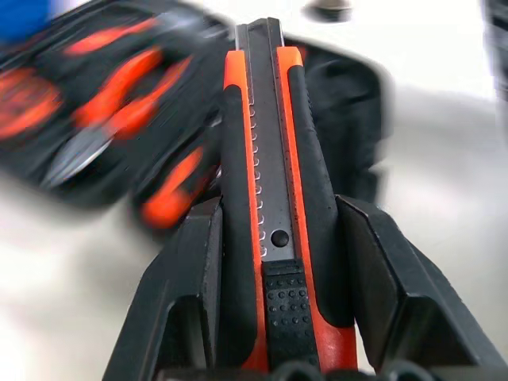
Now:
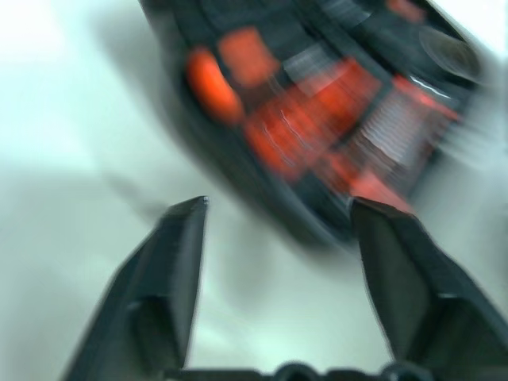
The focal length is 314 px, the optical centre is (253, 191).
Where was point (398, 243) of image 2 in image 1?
on the gripper
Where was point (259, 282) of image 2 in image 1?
out of view
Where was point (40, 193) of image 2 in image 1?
out of view
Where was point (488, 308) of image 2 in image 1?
on the gripper
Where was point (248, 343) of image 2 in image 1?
out of view
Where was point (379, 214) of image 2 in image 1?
on the gripper
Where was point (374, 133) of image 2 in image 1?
hidden
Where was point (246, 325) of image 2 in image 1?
out of view
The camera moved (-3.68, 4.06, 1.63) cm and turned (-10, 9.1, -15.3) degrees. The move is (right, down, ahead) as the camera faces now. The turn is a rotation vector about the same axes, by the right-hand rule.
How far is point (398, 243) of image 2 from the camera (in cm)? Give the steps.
Match in image 1: it moves with the camera, so can't triangulate
Depth by eye ≈ 7.2 cm
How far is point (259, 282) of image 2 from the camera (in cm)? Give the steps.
Match in image 1: out of view, so can't triangulate
Depth by eye ≈ 12.8 cm
